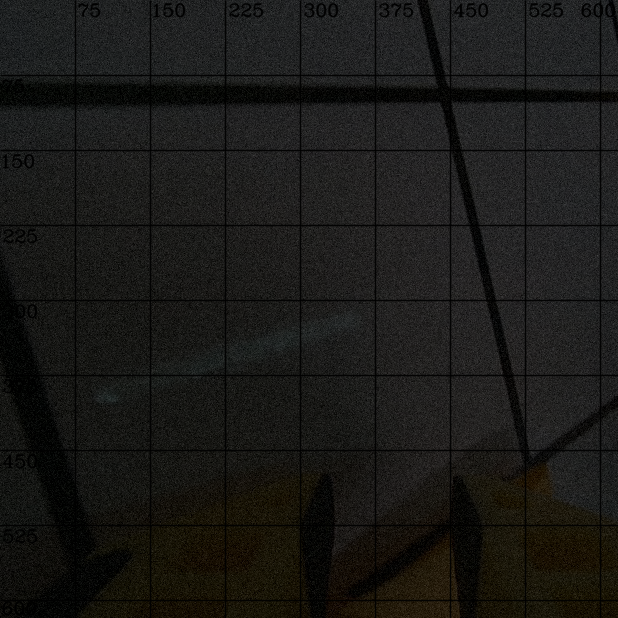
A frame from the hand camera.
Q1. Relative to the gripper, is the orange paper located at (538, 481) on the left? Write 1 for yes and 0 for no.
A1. 0

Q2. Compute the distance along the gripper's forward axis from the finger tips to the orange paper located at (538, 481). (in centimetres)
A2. 2.9 centimeters

